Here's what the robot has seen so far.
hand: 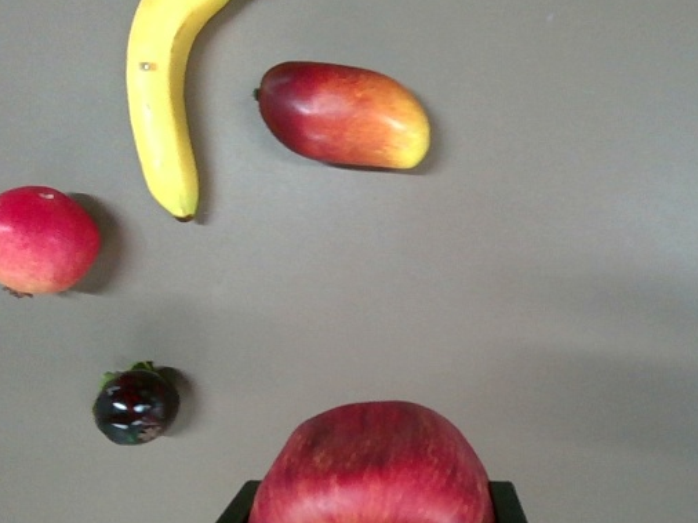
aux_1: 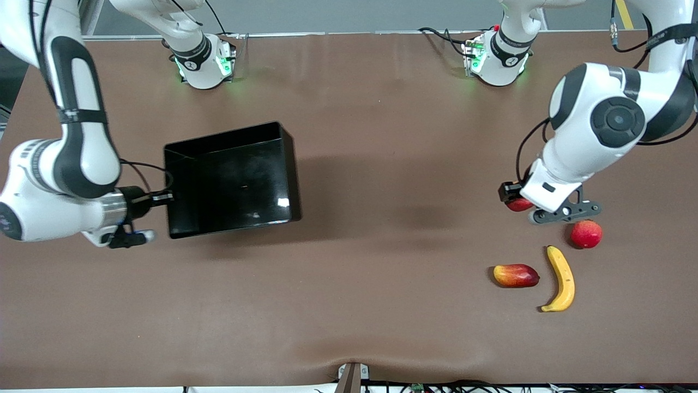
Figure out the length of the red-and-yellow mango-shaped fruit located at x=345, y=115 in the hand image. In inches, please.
4.7 in, roughly.
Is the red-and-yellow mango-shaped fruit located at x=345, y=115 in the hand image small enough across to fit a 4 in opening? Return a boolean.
true
